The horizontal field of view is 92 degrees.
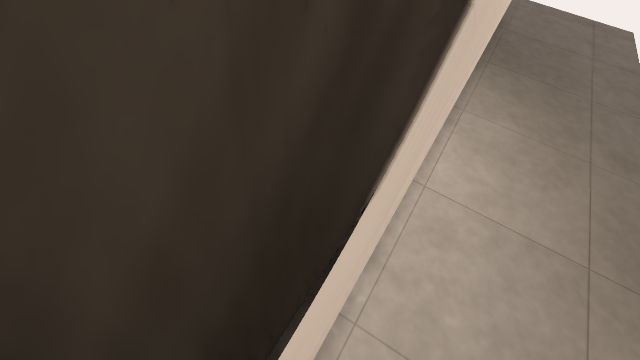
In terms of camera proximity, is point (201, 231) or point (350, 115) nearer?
point (201, 231)

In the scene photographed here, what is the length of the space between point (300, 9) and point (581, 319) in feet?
4.010

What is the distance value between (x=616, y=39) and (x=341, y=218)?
297.5 centimetres

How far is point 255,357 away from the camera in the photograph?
62.0cm

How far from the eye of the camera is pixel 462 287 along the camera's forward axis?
960 millimetres

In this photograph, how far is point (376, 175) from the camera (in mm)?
951

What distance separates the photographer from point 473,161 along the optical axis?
1.325 meters

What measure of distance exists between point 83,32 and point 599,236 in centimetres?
154.8

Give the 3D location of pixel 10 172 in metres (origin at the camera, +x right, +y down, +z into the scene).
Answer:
(-0.091, -0.002, 0.091)

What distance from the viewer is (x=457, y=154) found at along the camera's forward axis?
4.402 feet

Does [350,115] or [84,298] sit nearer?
[84,298]

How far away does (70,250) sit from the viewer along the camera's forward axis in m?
0.122

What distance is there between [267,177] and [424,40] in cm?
46.8

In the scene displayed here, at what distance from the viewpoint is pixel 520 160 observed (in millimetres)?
1363

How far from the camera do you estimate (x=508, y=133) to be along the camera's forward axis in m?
1.475

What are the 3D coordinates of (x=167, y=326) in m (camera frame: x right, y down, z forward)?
(-0.111, 0.107, 0.225)

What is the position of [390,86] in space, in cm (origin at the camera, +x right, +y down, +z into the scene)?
(11.4, -15.1, 50.2)

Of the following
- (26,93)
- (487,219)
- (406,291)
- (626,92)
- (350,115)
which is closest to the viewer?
(26,93)

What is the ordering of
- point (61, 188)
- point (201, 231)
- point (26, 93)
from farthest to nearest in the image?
point (201, 231) > point (61, 188) > point (26, 93)

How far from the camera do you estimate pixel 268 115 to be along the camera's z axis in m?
0.206

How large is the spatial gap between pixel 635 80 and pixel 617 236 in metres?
1.473

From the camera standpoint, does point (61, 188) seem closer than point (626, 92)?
Yes

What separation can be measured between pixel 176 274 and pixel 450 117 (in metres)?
1.535
